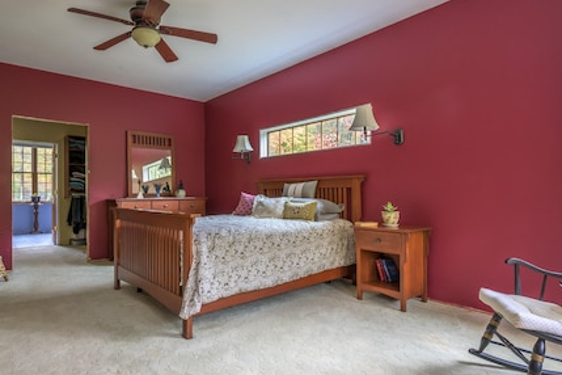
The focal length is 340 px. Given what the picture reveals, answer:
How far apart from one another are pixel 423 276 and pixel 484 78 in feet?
5.84

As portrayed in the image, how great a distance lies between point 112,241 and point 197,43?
319cm

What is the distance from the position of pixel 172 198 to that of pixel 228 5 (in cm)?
316

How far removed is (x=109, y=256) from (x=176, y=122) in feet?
8.28

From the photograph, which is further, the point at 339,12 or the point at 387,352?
the point at 339,12

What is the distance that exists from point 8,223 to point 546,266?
5.72 m

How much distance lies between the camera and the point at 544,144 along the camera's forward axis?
2.78 meters

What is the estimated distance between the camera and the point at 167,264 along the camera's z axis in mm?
2560

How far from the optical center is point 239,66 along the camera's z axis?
458 centimetres

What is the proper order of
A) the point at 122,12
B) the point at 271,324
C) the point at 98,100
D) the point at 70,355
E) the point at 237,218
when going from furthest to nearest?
the point at 98,100, the point at 237,218, the point at 122,12, the point at 271,324, the point at 70,355

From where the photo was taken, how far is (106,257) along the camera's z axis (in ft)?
16.1

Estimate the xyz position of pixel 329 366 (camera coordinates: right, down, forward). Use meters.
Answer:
(0.27, 1.06, 1.99)

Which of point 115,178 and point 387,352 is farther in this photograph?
point 115,178

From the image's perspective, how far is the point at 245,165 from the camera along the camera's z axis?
211 inches

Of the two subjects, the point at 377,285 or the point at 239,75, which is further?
the point at 239,75

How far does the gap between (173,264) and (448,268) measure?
245 centimetres

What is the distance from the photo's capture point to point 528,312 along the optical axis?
5.98 ft

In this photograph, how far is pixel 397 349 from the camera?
2.27m

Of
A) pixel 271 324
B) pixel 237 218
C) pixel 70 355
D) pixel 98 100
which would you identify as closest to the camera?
pixel 70 355

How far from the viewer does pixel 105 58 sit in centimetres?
402

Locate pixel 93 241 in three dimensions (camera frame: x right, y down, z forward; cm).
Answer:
(-289, 84, 479)

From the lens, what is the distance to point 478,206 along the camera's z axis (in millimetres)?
3078

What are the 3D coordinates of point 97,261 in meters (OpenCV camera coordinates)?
(-2.81, 1.13, 4.76)
